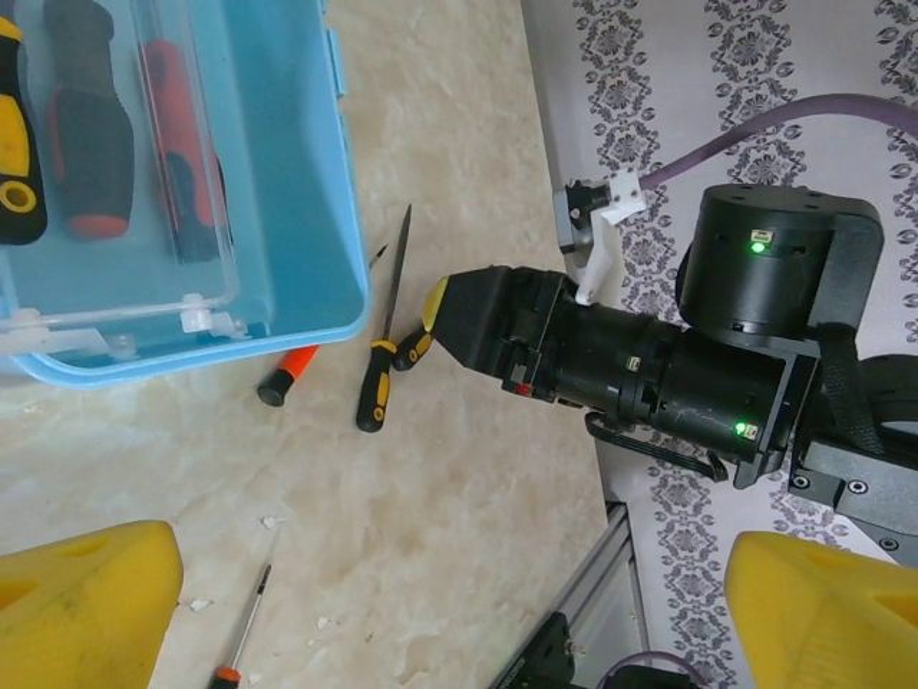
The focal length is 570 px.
How much do the fingers need to go left or right to get in line with the orange-and-black handle at (x=91, y=135)? Answer in a sentence. For the fingers to line up with the orange-and-black handle at (x=91, y=135), the hand should shift 14.9 cm left.
Vertical offset of the orange-and-black handle at (x=91, y=135) w.r.t. gripper axis, tool frame. Answer in a sentence. According to the wrist camera, the orange-and-black handle at (x=91, y=135) sits relative to the claw's center line at 5.0 cm up.
would 40 cm of forward travel leave the gripper short of the blue tool box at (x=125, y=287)
(yes/no) no
Which side of the fingers is the blue tool box on, and how far over? Answer in a sentence. Seen from the wrist camera, the blue tool box is offset from the fingertips by 14.8 cm left.
How far does the hand need to go straight ahead to be even with the orange-and-black handle at (x=91, y=135)? Answer in a sentence. To be level with the orange-and-black handle at (x=91, y=135), the gripper must still advance 17.4 cm.
